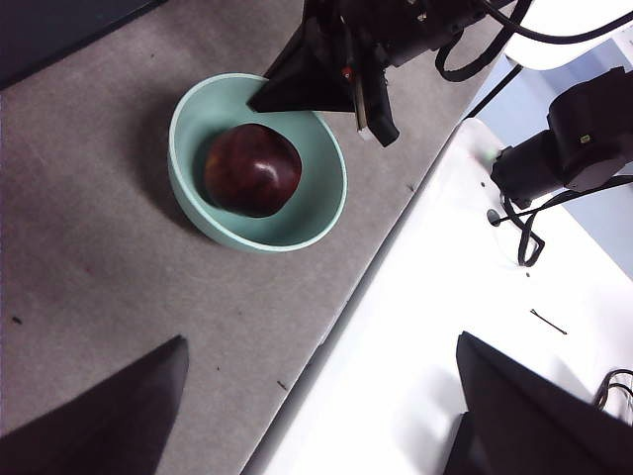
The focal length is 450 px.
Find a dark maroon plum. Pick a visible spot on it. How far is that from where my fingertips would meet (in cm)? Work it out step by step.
Where the fingertips would meet: pixel (327, 345), depth ≈ 12.3 cm
Dark maroon plum: pixel (253, 163), depth ≈ 27.2 cm
Forward = object depth - fingertip depth = 27.2 - 12.3 = 14.9 cm
Right of the fingertips ≈ -4.4 cm
Down from the fingertips ≈ -7.5 cm
Straight-line distance = sqrt(forward^2 + right^2 + down^2) = sqrt(14.9^2 + (-4.4)^2 + (-7.5)^2) = 17.3 cm
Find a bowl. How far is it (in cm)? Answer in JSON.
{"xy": [214, 108], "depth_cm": 30.3}
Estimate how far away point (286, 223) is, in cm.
31.8
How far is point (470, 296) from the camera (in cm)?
42.0
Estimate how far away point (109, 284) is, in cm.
26.6
